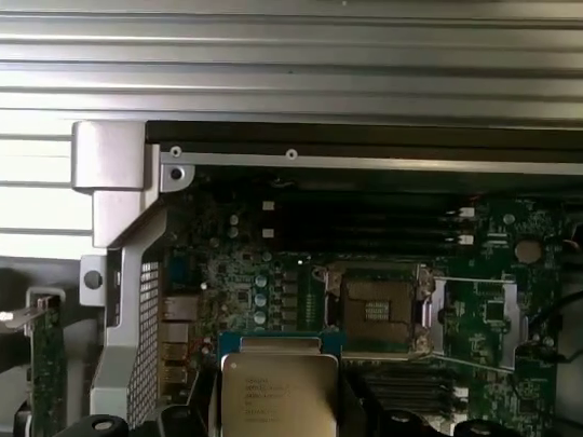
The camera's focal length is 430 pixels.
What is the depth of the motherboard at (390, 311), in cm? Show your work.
True size ≈ 27.6 cm
Edge pixels: (166, 298), (527, 319)
Size in the image = √((527 - 166)² + (319 - 298)²) = 362 px
Depth = focal length × true size / size in the image = 430 × 27.6 / 362 = 32.8 cm
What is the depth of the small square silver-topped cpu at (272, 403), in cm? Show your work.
True size ≈ 3.9 cm
Edge pixels: (220, 403), (336, 405)
Size in the image = √((336 - 220)² + (405 - 403)²) = 116 px
Depth = focal length × true size / size in the image = 430 × 3.9 / 116 = 14.5 cm
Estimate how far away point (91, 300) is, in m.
0.20
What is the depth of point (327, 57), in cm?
34.7
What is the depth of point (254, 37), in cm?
34.8
